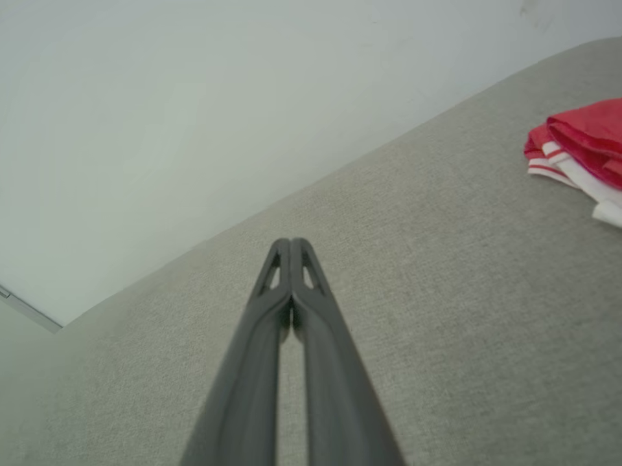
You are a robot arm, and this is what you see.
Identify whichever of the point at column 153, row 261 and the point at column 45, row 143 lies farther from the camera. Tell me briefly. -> The point at column 153, row 261.
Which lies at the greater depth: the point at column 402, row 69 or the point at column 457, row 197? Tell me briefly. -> Farther: the point at column 402, row 69
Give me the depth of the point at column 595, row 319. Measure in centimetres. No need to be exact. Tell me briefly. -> It's 16 cm away.
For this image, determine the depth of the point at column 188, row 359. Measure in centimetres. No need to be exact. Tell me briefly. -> Somewhere near 29 cm.
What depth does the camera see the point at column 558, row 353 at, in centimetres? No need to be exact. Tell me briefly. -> Approximately 16 cm.
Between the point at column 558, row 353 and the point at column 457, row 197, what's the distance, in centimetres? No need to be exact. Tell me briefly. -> 14 cm or so.
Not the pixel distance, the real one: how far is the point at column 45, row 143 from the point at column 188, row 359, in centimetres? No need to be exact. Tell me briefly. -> Straight line: 63 cm.
